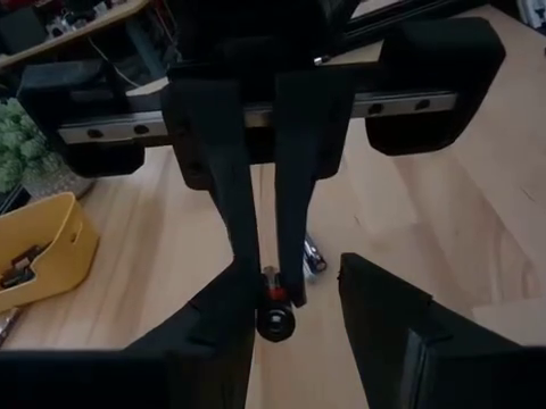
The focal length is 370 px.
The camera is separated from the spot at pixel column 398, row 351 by 3 inches.
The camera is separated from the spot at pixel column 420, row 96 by 6 inches.
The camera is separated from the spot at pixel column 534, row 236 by 10 inches.
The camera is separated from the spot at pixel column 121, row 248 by 15 inches.
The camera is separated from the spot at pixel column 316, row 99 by 5 inches.
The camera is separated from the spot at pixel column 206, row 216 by 15 inches.
